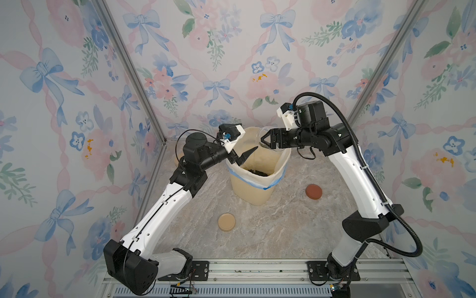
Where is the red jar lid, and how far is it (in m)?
(314, 192), 0.976 m
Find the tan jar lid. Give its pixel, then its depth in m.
(227, 222), 0.867 m
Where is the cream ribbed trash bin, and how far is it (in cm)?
(254, 197), 96.8 cm
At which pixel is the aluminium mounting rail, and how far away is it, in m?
(306, 277), 0.760 m
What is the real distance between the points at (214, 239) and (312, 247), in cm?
44.2
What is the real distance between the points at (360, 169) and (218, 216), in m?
0.654
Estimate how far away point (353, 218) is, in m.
0.522
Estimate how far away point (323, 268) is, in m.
0.760
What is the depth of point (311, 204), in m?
0.950
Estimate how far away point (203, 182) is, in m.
0.548
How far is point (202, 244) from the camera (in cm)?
82.4
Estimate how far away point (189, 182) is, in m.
0.503
